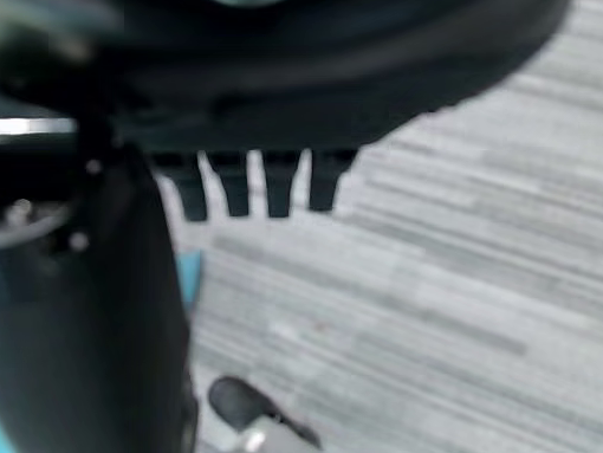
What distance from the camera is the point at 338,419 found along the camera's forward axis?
0.566 m

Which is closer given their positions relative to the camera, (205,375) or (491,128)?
(205,375)

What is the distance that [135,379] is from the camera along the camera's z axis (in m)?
0.084

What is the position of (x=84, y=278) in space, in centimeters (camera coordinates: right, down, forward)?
(-4.2, 1.0, 6.6)

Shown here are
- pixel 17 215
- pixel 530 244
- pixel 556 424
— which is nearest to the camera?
pixel 17 215

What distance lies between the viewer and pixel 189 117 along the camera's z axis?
61mm

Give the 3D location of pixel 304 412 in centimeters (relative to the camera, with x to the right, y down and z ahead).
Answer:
(0.3, 29.4, 57.3)

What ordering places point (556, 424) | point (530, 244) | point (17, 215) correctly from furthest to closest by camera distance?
point (530, 244) > point (556, 424) > point (17, 215)

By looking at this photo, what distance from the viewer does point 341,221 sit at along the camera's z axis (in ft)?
2.168

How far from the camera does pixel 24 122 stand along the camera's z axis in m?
0.058

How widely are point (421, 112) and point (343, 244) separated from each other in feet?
1.922

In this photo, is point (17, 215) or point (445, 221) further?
point (445, 221)

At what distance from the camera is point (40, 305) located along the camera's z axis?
64mm

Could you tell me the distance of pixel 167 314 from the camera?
90 mm

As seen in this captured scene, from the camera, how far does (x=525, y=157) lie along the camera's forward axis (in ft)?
2.188

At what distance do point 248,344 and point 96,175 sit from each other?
0.587 meters

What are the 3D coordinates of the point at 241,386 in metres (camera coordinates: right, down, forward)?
(-0.100, 0.262, 0.583)

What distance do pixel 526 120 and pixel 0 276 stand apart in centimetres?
81.1

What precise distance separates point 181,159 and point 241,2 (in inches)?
2.56

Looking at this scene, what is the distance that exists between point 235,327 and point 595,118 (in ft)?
2.451

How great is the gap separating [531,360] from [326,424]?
325 mm

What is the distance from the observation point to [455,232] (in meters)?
0.637
